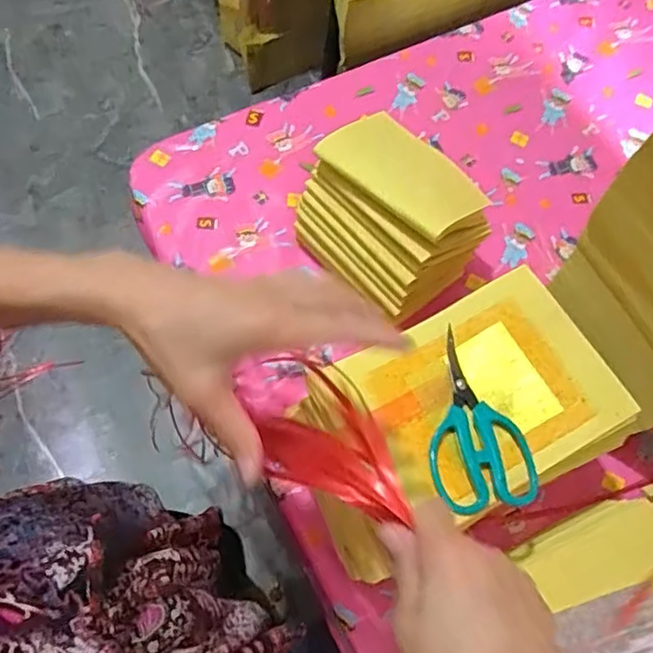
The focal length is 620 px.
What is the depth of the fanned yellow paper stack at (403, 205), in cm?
64.7
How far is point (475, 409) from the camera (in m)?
0.51
